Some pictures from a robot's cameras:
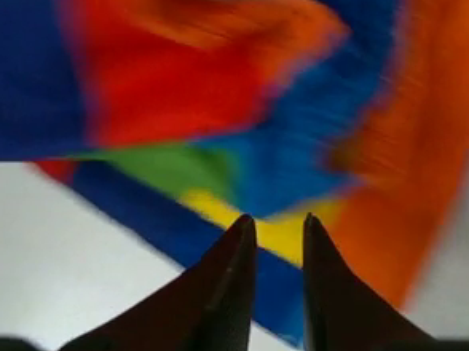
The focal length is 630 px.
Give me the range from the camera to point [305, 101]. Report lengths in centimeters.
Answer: The camera is 21.3 centimetres from point [305, 101].
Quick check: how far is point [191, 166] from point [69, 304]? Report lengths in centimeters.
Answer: Straight line: 17.1 centimetres.
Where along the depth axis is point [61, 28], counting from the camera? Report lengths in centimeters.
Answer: Estimated at 24.7 centimetres.
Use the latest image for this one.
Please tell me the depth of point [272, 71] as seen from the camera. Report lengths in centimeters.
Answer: Looks like 21.1 centimetres.
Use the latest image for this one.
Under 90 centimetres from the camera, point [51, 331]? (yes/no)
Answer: yes
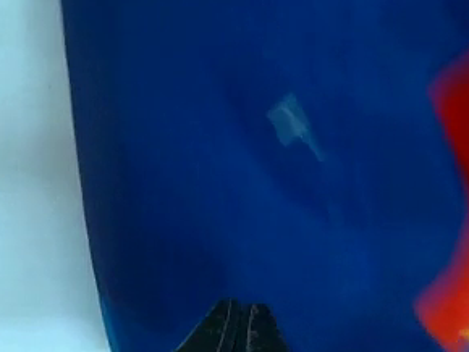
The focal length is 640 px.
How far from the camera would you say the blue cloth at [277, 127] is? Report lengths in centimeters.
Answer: It's about 24.0 centimetres away.
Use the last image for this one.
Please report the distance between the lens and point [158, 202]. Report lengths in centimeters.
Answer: Approximately 24.6 centimetres.
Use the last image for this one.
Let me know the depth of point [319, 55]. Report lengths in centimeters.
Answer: It's 22.9 centimetres away.
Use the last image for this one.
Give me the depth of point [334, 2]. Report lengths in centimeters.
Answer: 22.1 centimetres.
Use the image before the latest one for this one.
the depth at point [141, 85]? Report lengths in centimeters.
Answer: Approximately 23.3 centimetres.
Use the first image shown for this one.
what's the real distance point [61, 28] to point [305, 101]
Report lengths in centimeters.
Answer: Looks like 10.2 centimetres.
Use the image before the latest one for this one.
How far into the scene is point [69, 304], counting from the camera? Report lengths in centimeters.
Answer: Depth: 38.8 centimetres.
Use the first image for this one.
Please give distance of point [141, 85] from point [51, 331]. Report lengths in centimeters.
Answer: I'd say 22.8 centimetres.
